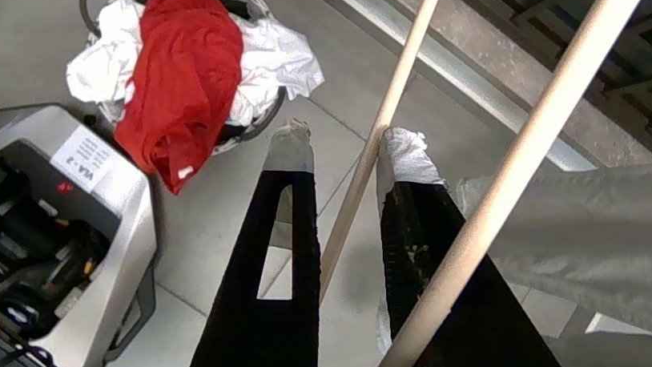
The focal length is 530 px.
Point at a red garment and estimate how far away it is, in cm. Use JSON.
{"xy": [187, 78], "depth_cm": 98.6}
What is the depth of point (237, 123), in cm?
105.3
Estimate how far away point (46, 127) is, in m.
1.09
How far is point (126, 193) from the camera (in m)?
1.12
